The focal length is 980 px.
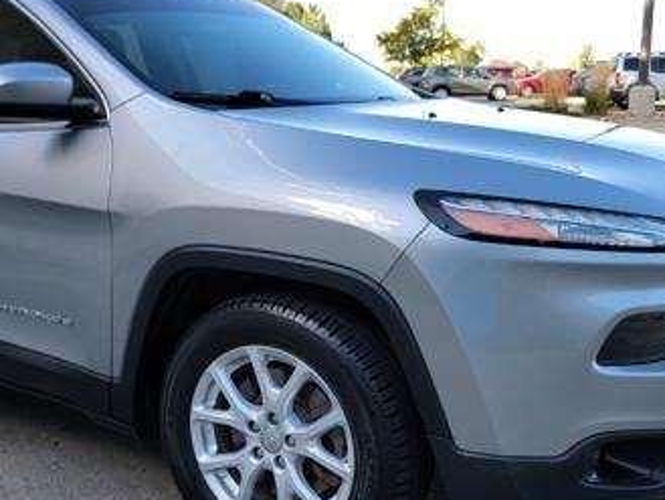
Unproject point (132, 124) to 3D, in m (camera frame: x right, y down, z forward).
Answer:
(-0.58, -0.37, 2.84)

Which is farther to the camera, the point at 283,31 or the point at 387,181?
the point at 283,31

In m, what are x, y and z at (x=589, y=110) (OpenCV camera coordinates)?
(6.51, -3.55, 26.20)

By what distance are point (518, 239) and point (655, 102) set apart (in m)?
25.3

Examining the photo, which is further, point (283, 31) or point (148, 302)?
point (283, 31)

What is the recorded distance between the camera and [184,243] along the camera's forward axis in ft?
8.79

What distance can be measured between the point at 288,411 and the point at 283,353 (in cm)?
16

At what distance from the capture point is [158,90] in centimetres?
294

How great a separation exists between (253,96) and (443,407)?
125cm

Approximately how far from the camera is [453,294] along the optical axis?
2.33 m

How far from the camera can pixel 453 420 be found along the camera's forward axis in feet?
7.83

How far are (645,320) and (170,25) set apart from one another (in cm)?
195

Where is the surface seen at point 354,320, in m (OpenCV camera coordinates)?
(0.05, 0.18, 2.53)

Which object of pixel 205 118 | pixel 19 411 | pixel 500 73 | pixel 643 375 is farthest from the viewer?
pixel 500 73

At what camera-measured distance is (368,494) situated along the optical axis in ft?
8.17

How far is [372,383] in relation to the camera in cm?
245

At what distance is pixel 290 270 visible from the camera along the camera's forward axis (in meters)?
2.53

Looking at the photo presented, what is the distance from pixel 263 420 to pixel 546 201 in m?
0.94

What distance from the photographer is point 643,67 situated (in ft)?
77.3

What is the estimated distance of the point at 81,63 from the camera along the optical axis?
301 centimetres

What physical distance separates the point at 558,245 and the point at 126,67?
1.45 metres

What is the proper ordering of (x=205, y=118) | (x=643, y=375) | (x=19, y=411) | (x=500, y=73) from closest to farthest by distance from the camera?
(x=643, y=375)
(x=205, y=118)
(x=19, y=411)
(x=500, y=73)
